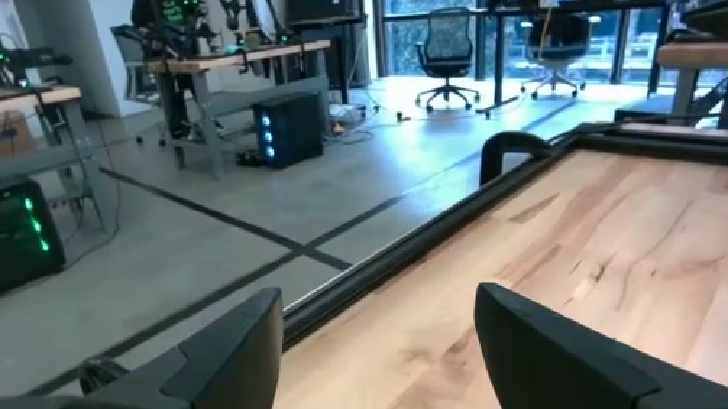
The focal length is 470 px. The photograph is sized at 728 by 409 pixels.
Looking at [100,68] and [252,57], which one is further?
[100,68]

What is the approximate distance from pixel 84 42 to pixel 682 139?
5940 mm

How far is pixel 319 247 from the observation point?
229.8 centimetres

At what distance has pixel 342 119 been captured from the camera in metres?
4.22

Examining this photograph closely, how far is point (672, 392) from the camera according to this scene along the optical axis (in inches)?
2.36

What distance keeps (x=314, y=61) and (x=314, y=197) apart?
1.34 metres

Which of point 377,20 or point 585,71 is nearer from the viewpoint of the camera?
point 585,71

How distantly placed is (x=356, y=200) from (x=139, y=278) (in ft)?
4.20

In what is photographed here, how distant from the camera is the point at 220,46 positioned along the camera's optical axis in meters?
3.43

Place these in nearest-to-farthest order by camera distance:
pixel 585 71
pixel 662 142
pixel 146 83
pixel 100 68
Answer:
pixel 662 142, pixel 146 83, pixel 585 71, pixel 100 68

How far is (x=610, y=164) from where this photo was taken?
69.5 cm

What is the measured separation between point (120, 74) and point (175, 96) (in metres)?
2.11

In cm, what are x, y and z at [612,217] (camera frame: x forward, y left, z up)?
(53.3, -27.4, -1.5)

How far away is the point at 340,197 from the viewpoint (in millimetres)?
2891

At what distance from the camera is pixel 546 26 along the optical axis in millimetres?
4215

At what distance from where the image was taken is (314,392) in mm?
312

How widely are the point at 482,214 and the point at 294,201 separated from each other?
238.3cm

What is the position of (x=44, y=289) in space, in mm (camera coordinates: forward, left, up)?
(2114, 1530, -407)

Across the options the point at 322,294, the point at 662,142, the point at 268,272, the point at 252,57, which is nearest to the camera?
the point at 322,294

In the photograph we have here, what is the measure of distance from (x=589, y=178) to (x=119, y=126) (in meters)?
5.47

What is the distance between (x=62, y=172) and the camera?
2633mm

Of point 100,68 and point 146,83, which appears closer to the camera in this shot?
point 146,83

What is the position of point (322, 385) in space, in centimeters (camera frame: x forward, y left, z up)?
(31.9, 2.9, -12.6)
